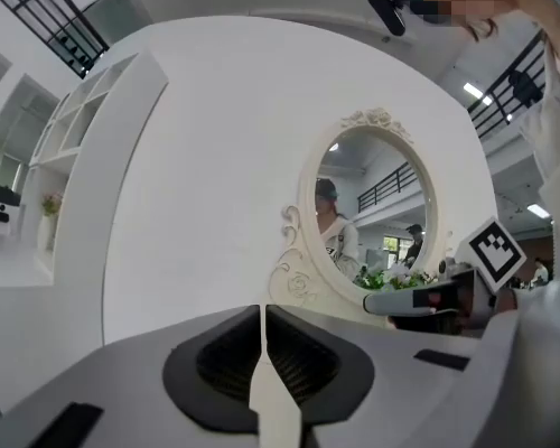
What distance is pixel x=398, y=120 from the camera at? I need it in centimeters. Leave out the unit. 54.2
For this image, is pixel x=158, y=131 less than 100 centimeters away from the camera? yes
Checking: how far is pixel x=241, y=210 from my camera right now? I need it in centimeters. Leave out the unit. 53.4
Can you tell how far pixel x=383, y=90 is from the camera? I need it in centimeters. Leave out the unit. 60.6
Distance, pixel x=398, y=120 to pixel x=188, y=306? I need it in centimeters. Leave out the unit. 103.7
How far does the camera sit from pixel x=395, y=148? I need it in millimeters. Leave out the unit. 562
